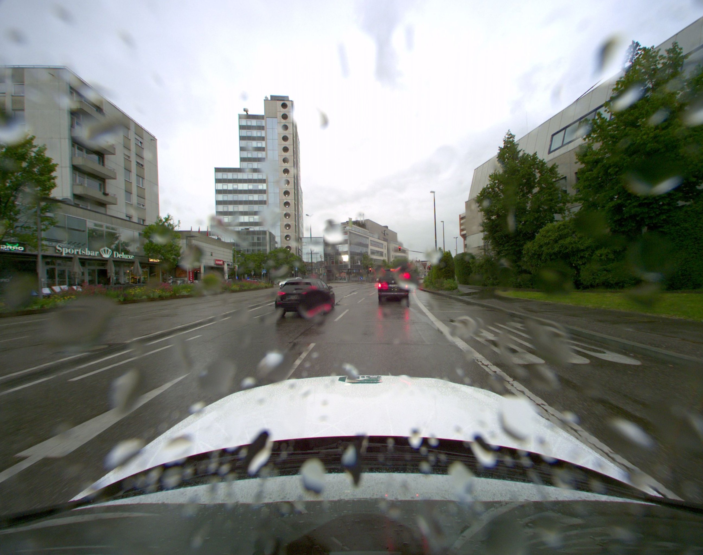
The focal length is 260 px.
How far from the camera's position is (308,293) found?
9387 mm

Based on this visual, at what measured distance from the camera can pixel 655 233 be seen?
13.3 metres

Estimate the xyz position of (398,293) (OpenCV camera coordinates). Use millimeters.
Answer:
(2462, 1006, 15389)

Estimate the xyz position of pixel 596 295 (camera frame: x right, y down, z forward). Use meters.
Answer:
(10.84, 0.87, 11.86)

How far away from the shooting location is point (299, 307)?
941 cm

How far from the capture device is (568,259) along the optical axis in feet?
55.2

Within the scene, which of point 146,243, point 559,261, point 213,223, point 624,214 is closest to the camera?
point 624,214

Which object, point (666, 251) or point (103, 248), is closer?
point (666, 251)

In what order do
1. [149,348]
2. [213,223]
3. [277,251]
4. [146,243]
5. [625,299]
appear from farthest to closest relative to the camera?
1. [277,251]
2. [213,223]
3. [146,243]
4. [625,299]
5. [149,348]

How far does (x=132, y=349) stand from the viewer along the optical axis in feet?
18.6

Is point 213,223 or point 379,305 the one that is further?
point 213,223

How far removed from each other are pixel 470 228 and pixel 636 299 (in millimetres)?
25889

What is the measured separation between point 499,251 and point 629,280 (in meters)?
10.4

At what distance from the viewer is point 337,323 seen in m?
8.36

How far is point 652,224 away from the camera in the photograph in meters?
13.3

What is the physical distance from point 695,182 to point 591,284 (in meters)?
6.44

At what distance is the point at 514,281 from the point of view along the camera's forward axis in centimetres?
2166

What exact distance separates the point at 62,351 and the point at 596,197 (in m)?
23.4

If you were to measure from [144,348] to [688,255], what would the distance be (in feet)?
65.8

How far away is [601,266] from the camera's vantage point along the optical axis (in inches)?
589

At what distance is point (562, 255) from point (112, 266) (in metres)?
34.8

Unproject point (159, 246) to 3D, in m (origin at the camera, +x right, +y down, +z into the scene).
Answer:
(-21.31, -3.14, 28.39)

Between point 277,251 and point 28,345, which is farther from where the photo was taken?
point 277,251
